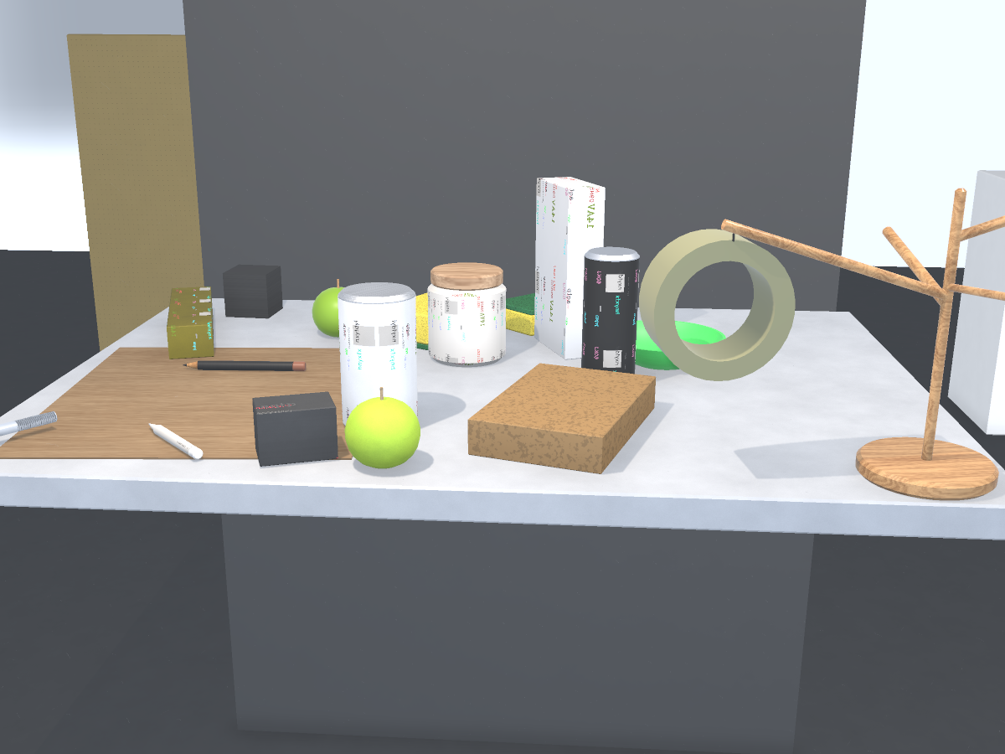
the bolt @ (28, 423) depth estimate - 0.93 meters.
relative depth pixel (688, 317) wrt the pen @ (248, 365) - 0.24 meters.
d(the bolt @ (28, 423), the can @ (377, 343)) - 0.30 meters.
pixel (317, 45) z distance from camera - 1.46 meters.
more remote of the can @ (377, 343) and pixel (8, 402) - Pixel (8, 402).
